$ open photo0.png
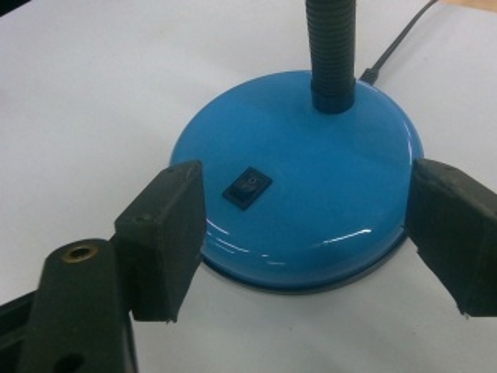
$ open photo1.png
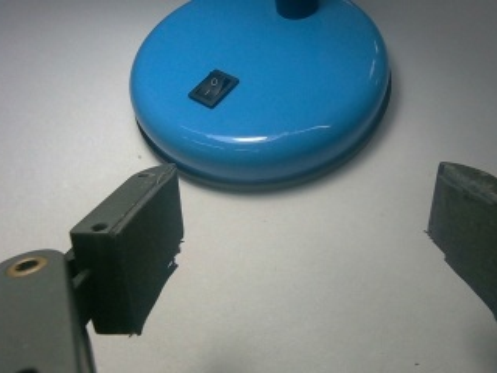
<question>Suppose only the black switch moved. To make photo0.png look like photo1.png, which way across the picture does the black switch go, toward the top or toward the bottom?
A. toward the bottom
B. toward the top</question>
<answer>B</answer>
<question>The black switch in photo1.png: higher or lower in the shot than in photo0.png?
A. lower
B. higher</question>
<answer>B</answer>
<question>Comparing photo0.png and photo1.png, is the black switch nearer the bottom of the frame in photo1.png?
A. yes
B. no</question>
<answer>B</answer>
